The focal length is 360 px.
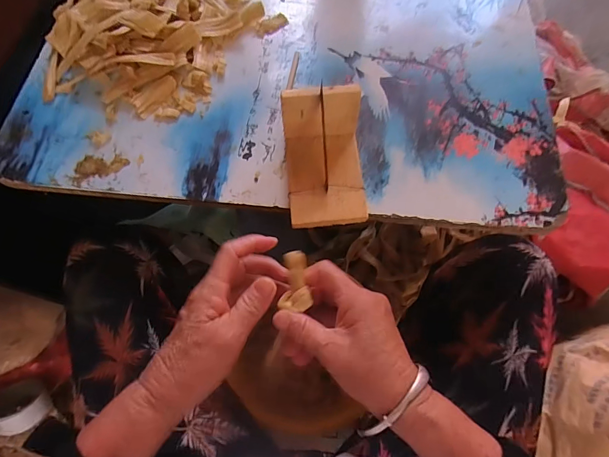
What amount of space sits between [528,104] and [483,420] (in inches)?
13.33

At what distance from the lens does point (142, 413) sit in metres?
0.244

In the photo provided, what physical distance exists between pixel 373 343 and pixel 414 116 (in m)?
0.259

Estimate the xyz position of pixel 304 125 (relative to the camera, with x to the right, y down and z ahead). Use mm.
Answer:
(0, -101, 358)

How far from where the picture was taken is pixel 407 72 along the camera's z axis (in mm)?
428

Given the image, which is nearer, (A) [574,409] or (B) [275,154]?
(B) [275,154]

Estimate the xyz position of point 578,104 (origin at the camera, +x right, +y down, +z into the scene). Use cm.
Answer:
(64.4, -29.3, 85.6)

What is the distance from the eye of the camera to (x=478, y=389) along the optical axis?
365mm

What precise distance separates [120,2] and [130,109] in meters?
0.145

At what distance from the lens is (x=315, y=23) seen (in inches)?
17.94

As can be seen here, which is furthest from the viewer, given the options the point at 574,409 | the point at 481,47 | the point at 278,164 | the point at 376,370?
the point at 574,409

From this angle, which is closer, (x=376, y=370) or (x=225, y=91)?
(x=376, y=370)

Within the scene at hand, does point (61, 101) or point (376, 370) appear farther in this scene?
point (61, 101)

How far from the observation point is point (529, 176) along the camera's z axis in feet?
1.230

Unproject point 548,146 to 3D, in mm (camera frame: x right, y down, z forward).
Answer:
(260, -87, 388)

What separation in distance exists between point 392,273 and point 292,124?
0.463 m

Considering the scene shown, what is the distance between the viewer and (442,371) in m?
0.389

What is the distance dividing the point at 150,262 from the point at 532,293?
429 mm

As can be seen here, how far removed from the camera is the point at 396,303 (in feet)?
2.437

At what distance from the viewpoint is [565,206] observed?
0.359 m

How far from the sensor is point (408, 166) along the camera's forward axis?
38.0cm

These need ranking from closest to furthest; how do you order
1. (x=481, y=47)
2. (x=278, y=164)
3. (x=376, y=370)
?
(x=376, y=370), (x=278, y=164), (x=481, y=47)

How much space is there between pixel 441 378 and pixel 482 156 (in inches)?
9.43
